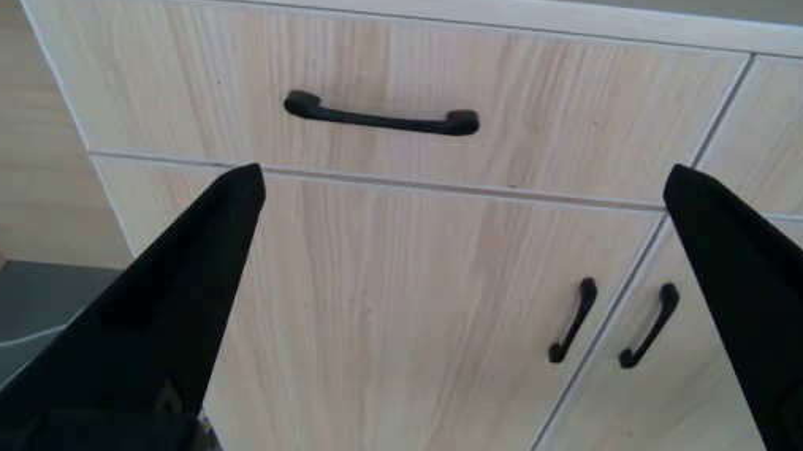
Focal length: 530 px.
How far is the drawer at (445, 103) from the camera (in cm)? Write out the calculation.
Physical size ~ 45.2 cm
Endpoints: (56, 65), (707, 130)
Size in the image = sqrt((707 - 56)**2 + (130 - 65)**2) = 654 px
Distance = focal length * physical size / size in the image = 530 * 45.2 / 654 = 36.6 cm
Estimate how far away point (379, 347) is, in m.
0.571
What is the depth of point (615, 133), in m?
0.375
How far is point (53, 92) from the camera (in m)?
0.935
